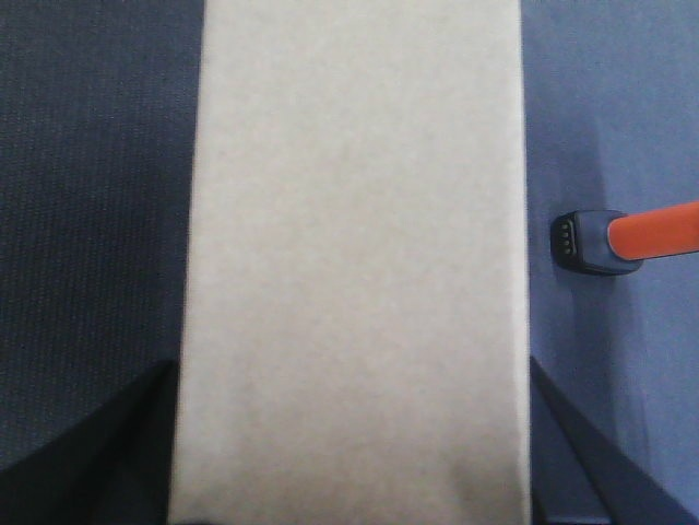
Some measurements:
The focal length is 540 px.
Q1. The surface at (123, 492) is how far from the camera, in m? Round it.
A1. Depth: 0.07 meters.

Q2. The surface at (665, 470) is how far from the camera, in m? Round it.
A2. Depth: 0.44 meters.

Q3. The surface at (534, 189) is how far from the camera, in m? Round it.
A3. Depth: 0.41 meters.

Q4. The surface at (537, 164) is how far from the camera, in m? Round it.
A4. Depth: 0.41 meters.

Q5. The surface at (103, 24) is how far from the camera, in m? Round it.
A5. Depth: 0.26 meters.

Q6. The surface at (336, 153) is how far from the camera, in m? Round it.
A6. Depth: 0.08 meters.

